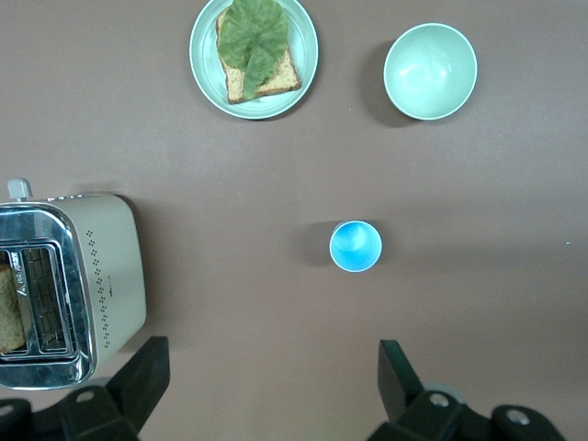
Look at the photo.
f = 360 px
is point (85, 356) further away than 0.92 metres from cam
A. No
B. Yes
A
